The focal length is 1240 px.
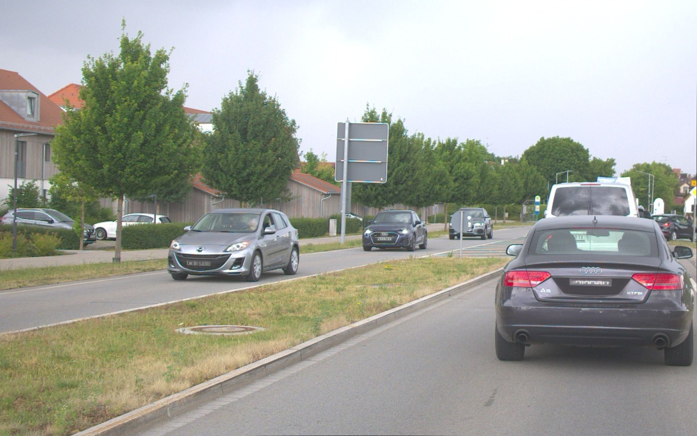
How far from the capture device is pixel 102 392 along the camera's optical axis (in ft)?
28.9

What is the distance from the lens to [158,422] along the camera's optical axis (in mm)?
8338

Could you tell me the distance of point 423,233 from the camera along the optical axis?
1695 inches

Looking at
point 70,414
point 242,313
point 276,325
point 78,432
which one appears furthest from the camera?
point 242,313

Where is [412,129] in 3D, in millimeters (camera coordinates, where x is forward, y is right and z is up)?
(71725, 3819, 4794)

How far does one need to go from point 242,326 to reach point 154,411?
653 centimetres

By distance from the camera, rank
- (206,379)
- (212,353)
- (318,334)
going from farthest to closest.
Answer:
(318,334) > (212,353) > (206,379)

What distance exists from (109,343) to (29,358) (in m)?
1.50

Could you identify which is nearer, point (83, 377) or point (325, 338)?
point (83, 377)

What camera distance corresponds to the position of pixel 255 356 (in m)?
11.1

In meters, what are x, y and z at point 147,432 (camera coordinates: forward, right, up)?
(8.16, -1.31, -1.43)

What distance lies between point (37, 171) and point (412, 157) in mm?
22884

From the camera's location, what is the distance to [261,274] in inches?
972

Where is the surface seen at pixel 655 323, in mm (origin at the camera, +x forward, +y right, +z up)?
(10589, 2630, -929)

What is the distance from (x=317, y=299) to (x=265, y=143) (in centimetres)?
2998

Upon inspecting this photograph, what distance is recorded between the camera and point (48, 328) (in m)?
13.9

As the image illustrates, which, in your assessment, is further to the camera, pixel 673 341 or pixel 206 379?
pixel 673 341

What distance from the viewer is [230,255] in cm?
2445

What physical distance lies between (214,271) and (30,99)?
54080 millimetres

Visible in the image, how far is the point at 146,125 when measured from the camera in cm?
3646

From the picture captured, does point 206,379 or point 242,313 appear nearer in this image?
point 206,379

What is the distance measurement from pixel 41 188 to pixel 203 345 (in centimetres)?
6127

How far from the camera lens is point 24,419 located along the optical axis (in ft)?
26.5
